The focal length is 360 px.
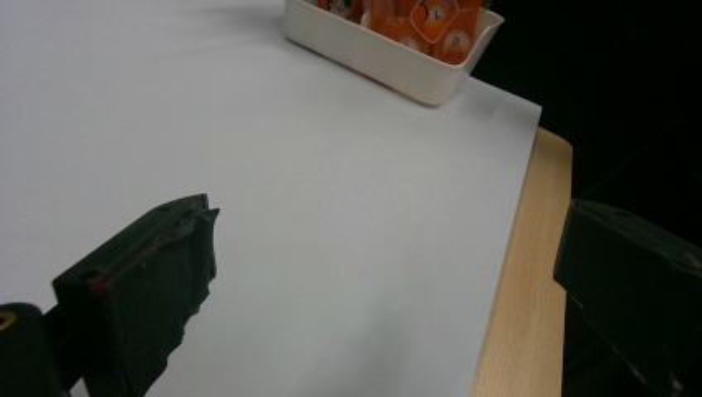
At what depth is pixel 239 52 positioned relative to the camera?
1.223 ft

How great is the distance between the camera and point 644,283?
0.204 ft

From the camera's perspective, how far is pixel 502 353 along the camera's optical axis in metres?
0.21

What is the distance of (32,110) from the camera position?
222 mm

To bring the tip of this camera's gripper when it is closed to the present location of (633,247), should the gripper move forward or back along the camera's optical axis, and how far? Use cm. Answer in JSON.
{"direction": "back", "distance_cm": 5.0}

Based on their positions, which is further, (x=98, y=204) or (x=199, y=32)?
(x=199, y=32)

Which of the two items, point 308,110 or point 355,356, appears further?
point 308,110

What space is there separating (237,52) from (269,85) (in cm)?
7.4

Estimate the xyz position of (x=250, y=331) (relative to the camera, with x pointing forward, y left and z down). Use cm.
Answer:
(15.5, 4.3, 5.7)

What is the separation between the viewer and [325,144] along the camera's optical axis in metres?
0.28

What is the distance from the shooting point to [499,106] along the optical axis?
18.24 inches

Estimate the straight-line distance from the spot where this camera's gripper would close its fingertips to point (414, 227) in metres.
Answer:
0.13

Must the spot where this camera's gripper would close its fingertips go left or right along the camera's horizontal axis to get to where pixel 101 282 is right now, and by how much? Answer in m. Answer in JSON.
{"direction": "left", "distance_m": 0.048}

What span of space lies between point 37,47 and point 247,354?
301 mm

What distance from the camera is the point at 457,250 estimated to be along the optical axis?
23.1 centimetres

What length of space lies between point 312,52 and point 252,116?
181mm

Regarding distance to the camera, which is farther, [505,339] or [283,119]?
[283,119]

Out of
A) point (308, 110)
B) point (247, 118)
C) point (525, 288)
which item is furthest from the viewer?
point (308, 110)

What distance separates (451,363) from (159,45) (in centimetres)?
35.7

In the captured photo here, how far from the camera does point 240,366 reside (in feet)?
0.47

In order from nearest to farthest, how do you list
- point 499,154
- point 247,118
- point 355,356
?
1. point 355,356
2. point 247,118
3. point 499,154

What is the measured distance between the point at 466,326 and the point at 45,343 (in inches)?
7.04

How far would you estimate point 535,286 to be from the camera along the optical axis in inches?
10.09

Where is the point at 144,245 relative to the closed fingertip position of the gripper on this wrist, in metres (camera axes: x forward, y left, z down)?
(-0.049, 0.047, 0.001)

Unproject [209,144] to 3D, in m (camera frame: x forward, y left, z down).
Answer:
(0.244, 0.096, -0.037)

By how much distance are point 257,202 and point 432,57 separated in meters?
0.26

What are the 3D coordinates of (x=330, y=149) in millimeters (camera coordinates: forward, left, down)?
(280, 16, -38)
